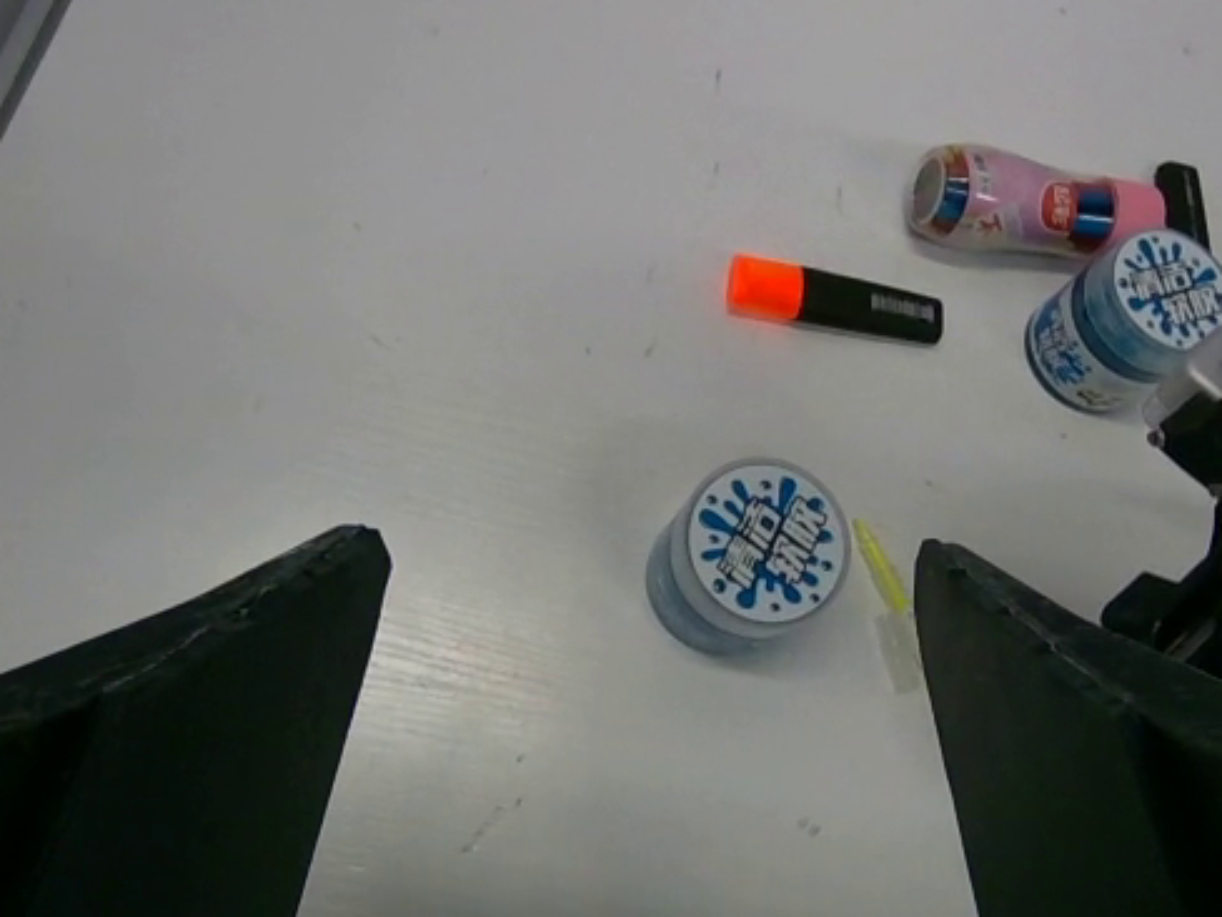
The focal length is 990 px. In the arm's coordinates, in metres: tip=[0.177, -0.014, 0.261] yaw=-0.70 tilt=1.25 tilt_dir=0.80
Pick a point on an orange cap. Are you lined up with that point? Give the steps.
Orange cap: at (765, 286)
Going straight down, the gripper lands at: (521, 712)
Error right in the image ≈ 0.096 m
Error up in the image ≈ 0.189 m
Image right, in the arm's axes = (cos(yaw), sin(yaw)) = (cos(-0.70), sin(-0.70)) = (0.765, -0.644)
Image up, in the arm's axes = (-sin(yaw), cos(yaw)) = (0.644, 0.765)
Move = error right × image right + error up × image up = 0.096 × (0.765, -0.644) + 0.189 × (0.644, 0.765) = (0.195, 0.083) m
Goal = tip + move = (0.177, -0.014) + (0.195, 0.083) = (0.372, 0.069) m
Distance to move = √(0.195² + 0.083²) = 0.212 m
Lined up (within 0.02 m)? 0.212 ≥ 0.02, so no
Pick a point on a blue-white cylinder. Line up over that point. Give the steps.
Blue-white cylinder: at (1153, 294)
Going straight down, the gripper lands at: (521, 712)
Error right in the image ≈ 0.255 m
Error up in the image ≈ 0.178 m
Image right, in the arm's axes = (cos(yaw), sin(yaw)) = (cos(-0.70), sin(-0.70)) = (0.765, -0.644)
Image up, in the arm's axes = (-sin(yaw), cos(yaw)) = (0.644, 0.765)
Move = error right × image right + error up × image up = 0.255 × (0.765, -0.644) + 0.178 × (0.644, 0.765) = (0.310, -0.028) m
Goal = tip + move = (0.177, -0.014) + (0.310, -0.028) = (0.487, -0.042) m
Distance to move = √(0.310² + (-0.028)²) = 0.311 m
Lined up before the move (within 0.02 m)? 0.311 ≥ 0.02, so no
